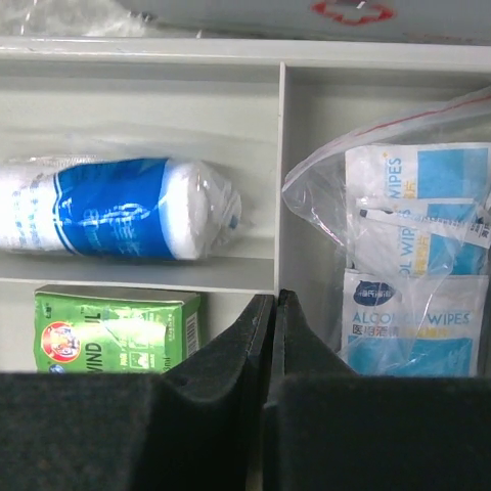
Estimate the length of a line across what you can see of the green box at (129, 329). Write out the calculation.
Actual size ≈ 5.8 cm
Endpoints: (36, 328), (198, 331)
Apparent size = √((198 − 36)² + (331 − 328)²) = 162 px
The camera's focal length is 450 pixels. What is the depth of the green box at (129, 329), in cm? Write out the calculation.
Distance = focal length × actual size ÷ apparent size = 450 × 5.8 ÷ 162 = 16.1 cm
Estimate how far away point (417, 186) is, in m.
0.142
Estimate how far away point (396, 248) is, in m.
0.145
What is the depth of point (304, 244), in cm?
15.4
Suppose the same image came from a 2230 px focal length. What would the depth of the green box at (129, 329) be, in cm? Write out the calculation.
Distance = focal length × actual size ÷ apparent size = 2230 × 5.8 ÷ 162 = 79.8 cm
